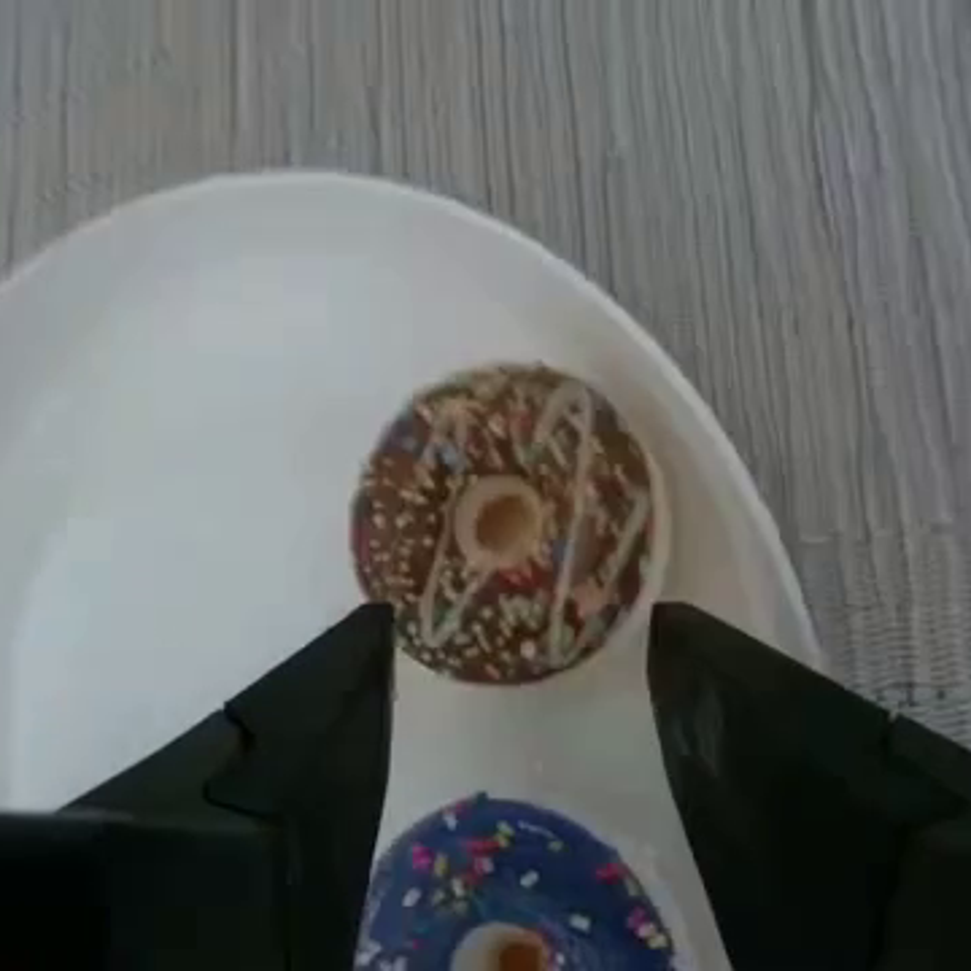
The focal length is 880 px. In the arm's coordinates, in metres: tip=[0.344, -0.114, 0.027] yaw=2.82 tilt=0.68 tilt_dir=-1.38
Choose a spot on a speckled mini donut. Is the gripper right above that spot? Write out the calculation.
Speckled mini donut: at (503, 527)
Spot straight below the gripper: (517, 650)
Error right in the picture ~ -0.002 m
Error up in the picture ~ 0.017 m
Picture right, in the arm's axes = (cos(yaw), sin(yaw)) = (cos(2.82), sin(2.82)) = (-0.949, 0.316)
Picture up, in the arm's axes = (-sin(yaw), cos(yaw)) = (-0.316, -0.949)
Move = error right * picture right + error up * picture up = -0.002 * (-0.949, 0.316) + 0.017 * (-0.316, -0.949) = (-0.003, -0.017) m
Goal = tip + move = (0.344, -0.114) + (-0.003, -0.017) = (0.341, -0.131) m
Length of the move = sqrt((-0.003)**2 + (-0.017)**2) = 0.017 m
Lined up (within 0.02 m)? 0.017 < 0.02, so yes
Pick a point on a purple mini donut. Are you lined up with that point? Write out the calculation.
Purple mini donut: at (494, 904)
Spot straight below the gripper: (517, 650)
Error right in the picture ~ -0.004 m
Error up in the picture ~ -0.032 m
Picture right, in the arm's axes = (cos(yaw), sin(yaw)) = (cos(2.82), sin(2.82)) = (-0.949, 0.316)
Picture up, in the arm's axes = (-sin(yaw), cos(yaw)) = (-0.316, -0.949)
Move = error right * picture right + error up * picture up = -0.004 * (-0.949, 0.316) + (-0.032) * (-0.316, -0.949) = (0.014, 0.029) m
Goal = tip + move = (0.344, -0.114) + (0.014, 0.029) = (0.358, -0.085) m
Length of the move = sqrt(0.014**2 + 0.029**2) = 0.032 m
Lined up (within 0.02 m)? 0.032 >= 0.02, so no
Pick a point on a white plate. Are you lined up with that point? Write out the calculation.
White plate: at (90, 594)
Spot straight below the gripper: (517, 650)
Error right in the picture ~ -0.090 m
Error up in the picture ~ 0.013 m
Picture right, in the arm's axes = (cos(yaw), sin(yaw)) = (cos(2.82), sin(2.82)) = (-0.949, 0.316)
Picture up, in the arm's axes = (-sin(yaw), cos(yaw)) = (-0.316, -0.949)
Move = error right * picture right + error up * picture up = -0.090 * (-0.949, 0.316) + 0.013 * (-0.316, -0.949) = (0.081, -0.041) m
Goal = tip + move = (0.344, -0.114) + (0.081, -0.041) = (0.425, -0.155) m
Length of the move = sqrt(0.081**2 + (-0.041)**2) = 0.091 m
Lined up (within 0.02 m)? 0.091 >= 0.02, so no
